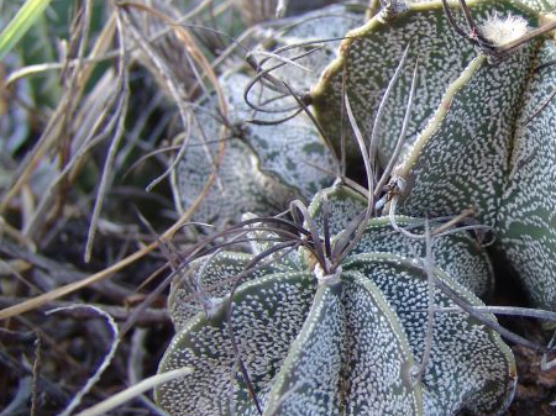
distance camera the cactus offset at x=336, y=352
28.7cm.
